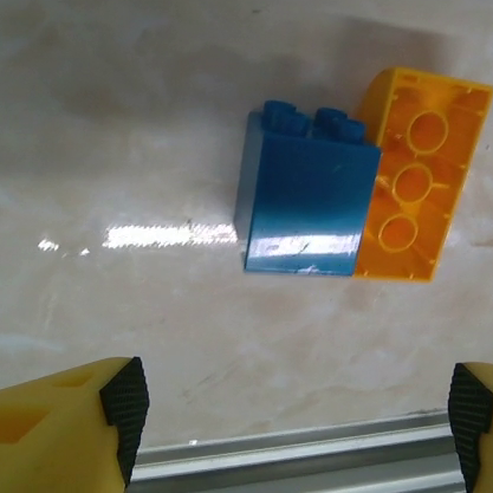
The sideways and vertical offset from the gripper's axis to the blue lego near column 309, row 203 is 0.003 metres to the right and 0.020 metres up.
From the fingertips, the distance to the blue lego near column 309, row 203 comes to 0.047 metres.
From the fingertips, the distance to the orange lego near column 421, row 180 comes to 0.074 metres.
